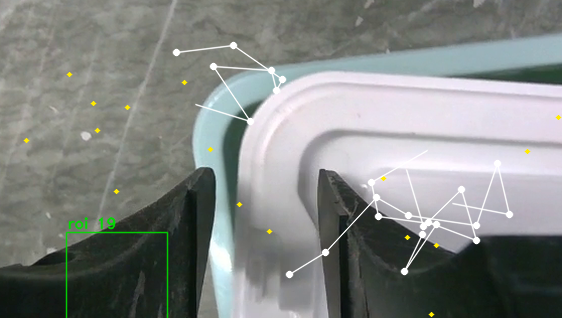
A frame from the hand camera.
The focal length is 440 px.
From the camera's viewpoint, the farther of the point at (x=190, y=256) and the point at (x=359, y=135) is the point at (x=359, y=135).
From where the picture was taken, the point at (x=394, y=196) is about 0.169 m away.
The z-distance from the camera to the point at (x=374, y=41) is 0.306 m.
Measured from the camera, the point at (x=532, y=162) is 0.164 m away.
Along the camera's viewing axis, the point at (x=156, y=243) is 0.091 m out.
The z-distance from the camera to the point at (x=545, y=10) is 0.300 m.
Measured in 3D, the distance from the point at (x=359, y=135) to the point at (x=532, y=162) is 0.068 m.
